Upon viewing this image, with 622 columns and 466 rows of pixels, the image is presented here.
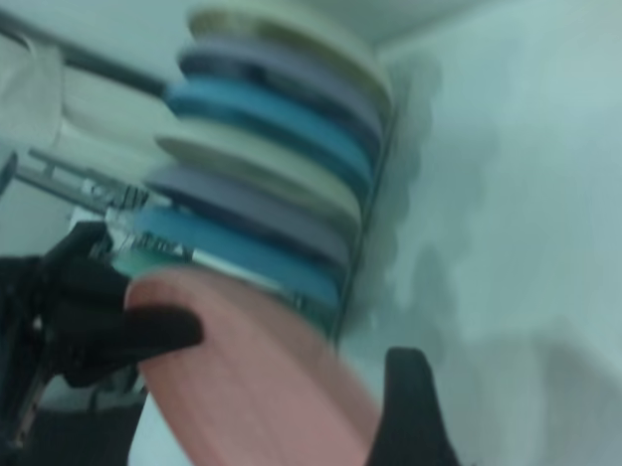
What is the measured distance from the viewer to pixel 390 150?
0.57 meters

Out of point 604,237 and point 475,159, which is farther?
point 475,159

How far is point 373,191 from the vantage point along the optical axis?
548 mm

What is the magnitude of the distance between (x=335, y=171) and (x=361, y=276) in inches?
4.22

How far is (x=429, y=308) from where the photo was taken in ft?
1.51

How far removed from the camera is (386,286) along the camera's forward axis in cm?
51.3

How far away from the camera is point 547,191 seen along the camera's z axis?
15.66 inches

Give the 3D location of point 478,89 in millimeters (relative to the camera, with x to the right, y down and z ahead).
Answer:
(133, -114, 488)

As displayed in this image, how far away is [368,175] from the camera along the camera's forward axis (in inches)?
20.12

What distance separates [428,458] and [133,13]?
2.405ft

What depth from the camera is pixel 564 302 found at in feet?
1.19

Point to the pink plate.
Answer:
(250, 384)

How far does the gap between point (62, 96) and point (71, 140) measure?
7.5cm

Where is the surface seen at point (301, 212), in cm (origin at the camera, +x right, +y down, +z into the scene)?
(-0.8, -1.6, 47.3)

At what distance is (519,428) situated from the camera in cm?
36.2

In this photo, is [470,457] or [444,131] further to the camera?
[444,131]

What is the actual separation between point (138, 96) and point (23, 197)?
1.97 m

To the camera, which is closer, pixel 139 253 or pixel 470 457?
pixel 470 457
